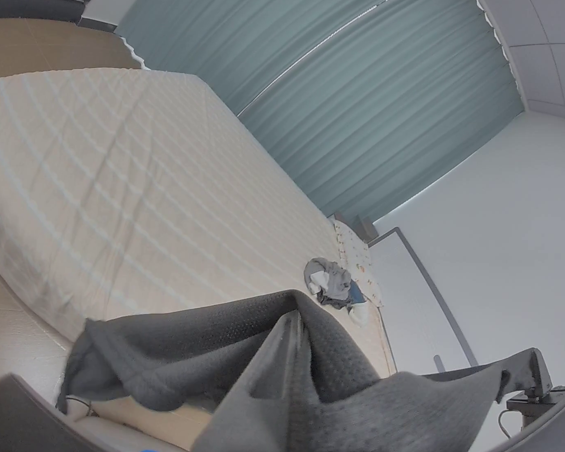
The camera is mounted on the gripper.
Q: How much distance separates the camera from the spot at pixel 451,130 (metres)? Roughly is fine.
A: 1.54 m
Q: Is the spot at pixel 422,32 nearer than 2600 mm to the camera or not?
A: Yes
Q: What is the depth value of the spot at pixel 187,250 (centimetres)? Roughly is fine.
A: 53 cm
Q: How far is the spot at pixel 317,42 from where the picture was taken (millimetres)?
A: 1327 mm
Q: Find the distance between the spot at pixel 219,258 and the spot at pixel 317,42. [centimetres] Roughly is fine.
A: 177 cm
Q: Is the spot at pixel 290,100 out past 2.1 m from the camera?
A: No
